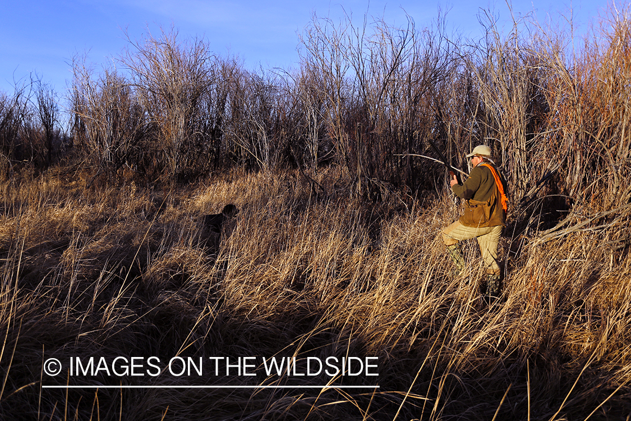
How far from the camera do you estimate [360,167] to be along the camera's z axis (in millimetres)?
6641

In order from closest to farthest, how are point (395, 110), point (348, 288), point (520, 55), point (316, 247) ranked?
point (348, 288)
point (316, 247)
point (520, 55)
point (395, 110)

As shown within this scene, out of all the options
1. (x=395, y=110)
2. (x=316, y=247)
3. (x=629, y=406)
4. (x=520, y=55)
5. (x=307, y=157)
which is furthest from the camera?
(x=307, y=157)

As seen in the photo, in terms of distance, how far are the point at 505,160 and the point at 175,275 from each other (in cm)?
436

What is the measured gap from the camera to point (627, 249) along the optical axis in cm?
416

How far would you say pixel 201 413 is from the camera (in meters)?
2.18

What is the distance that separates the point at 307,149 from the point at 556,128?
7.93m

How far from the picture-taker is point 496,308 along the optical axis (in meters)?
3.54

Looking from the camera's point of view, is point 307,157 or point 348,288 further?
point 307,157

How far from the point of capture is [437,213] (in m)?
5.95

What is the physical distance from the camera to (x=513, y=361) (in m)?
2.93

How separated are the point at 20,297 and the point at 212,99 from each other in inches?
408

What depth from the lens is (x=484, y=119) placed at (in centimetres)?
654

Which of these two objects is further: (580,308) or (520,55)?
(520,55)

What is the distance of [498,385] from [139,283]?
3.04 m

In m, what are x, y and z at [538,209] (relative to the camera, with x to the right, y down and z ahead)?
(2.92, -0.02, 5.19)

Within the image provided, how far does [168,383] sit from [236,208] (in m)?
3.96

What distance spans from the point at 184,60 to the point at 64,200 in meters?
5.68

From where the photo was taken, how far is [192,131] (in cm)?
1110

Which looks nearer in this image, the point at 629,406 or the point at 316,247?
the point at 629,406

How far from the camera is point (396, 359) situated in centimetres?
283

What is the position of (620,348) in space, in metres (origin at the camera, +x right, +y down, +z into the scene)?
(2.26, 1.02, 2.94)

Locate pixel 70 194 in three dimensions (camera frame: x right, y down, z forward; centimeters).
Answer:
(-474, -31, 769)
